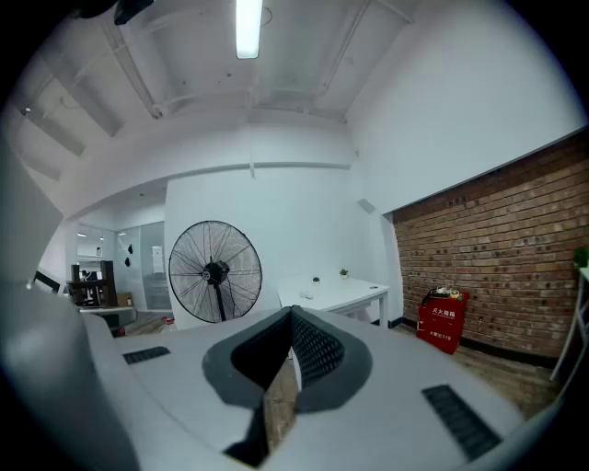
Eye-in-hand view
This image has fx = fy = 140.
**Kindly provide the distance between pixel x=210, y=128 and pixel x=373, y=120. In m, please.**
1.99 metres

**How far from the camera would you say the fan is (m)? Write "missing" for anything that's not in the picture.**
0.93 metres

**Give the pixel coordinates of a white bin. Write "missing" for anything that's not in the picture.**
missing

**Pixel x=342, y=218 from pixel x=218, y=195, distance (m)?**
1.36 metres

